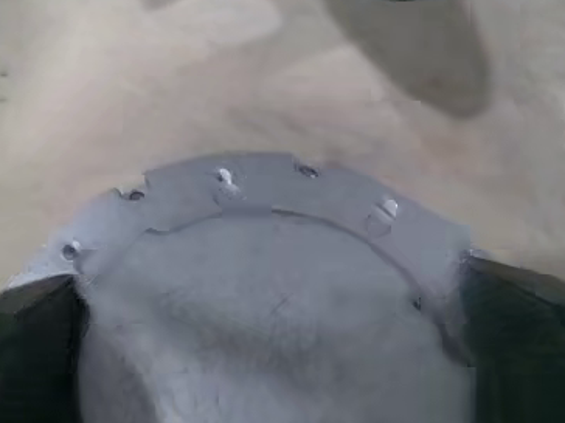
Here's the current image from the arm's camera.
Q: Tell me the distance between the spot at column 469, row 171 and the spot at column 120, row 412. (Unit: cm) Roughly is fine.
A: 10 cm
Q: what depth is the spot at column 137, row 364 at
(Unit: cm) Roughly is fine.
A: 9 cm
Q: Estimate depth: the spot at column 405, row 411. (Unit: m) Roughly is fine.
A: 0.09 m
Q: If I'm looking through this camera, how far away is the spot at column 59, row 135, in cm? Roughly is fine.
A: 16 cm
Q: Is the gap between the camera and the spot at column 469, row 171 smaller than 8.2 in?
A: yes
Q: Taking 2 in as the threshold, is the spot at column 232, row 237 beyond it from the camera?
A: yes
